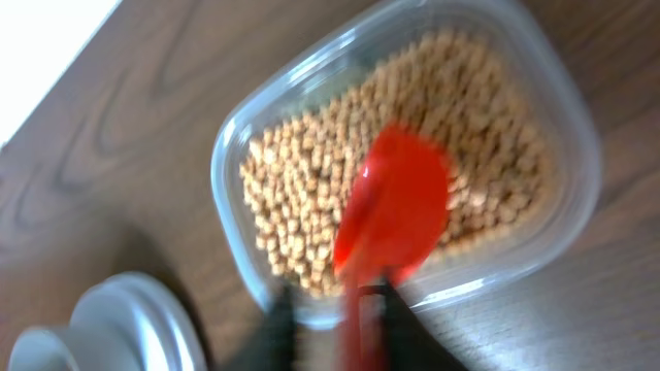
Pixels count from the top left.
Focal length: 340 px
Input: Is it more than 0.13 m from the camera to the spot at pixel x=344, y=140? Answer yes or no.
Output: yes
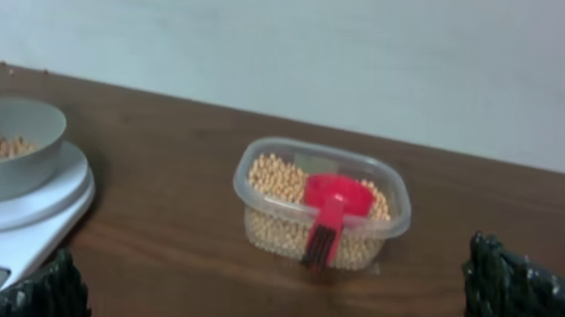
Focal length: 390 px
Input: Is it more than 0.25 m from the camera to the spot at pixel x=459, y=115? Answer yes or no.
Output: yes
